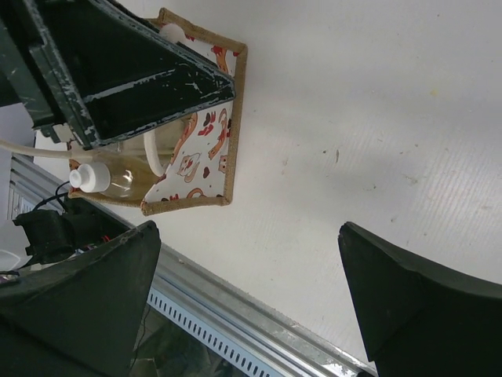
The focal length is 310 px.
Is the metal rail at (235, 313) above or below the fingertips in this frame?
below
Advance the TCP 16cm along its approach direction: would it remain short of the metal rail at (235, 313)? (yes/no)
no
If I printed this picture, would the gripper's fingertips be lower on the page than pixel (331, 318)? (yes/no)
no
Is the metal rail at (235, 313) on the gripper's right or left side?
left
